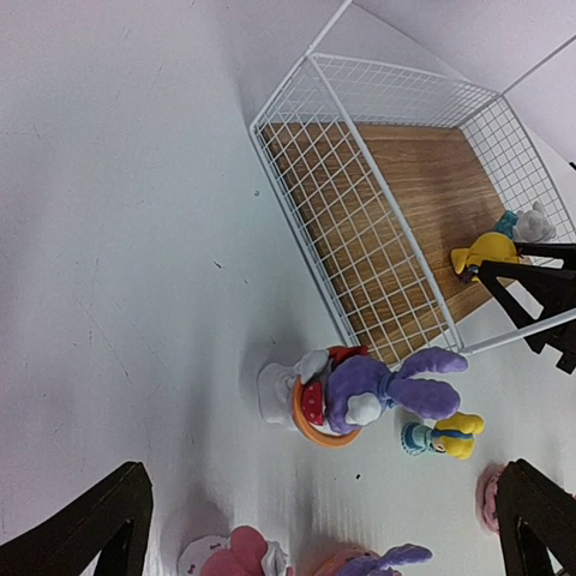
Operator: To slide the purple long-eared bunny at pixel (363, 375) toward the yellow toy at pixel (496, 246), which way do I push it, right or left, from the camera's view?
Robot: right
Operator: For someone opposite the camera, to bring the purple long-eared bunny closer to the yellow toy, should I say move it to your left or right?
Robot: left
Operator: Which of the yellow toy or the purple long-eared bunny would a ball rolled straight from the camera at constant speed take longer to hit, if aimed at each in turn?
Robot: the yellow toy
Operator: Adding atmospheric haze in post, where far objects fade toward gray, which of the purple long-eared bunny or the yellow toy would fade more toward gray?
Robot: the yellow toy
